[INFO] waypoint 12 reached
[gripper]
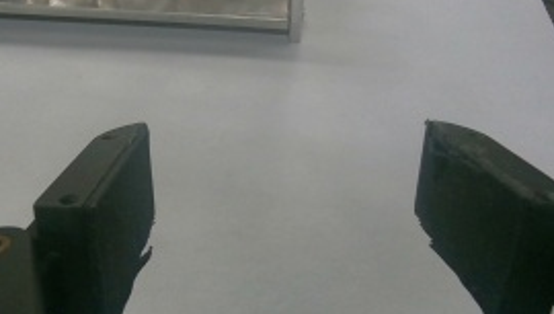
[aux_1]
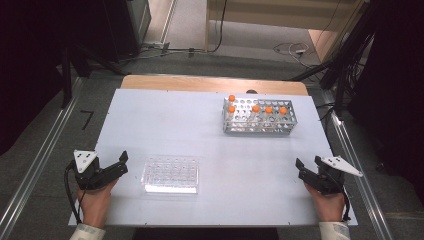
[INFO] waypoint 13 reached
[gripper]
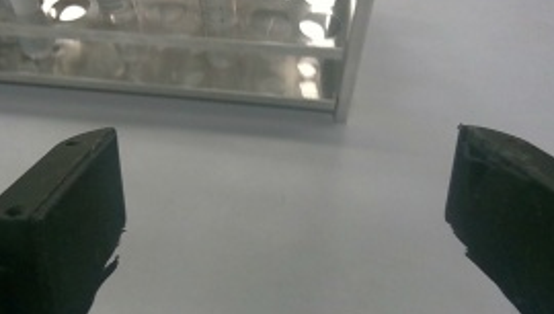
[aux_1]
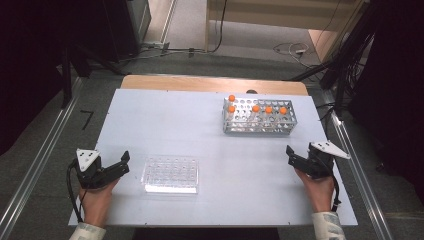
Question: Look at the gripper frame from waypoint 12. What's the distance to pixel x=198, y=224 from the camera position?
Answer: 6.5 inches

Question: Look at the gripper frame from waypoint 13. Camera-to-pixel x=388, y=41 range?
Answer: 10.3 inches

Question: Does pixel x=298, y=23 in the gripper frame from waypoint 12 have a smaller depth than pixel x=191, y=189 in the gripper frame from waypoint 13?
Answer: Nope

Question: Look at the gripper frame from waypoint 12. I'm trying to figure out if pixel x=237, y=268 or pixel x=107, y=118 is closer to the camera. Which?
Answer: Pixel x=237, y=268

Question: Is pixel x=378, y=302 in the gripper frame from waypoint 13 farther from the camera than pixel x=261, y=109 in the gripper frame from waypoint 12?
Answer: Nope

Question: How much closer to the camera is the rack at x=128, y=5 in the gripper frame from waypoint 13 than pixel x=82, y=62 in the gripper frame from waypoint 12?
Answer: 1.4 inches

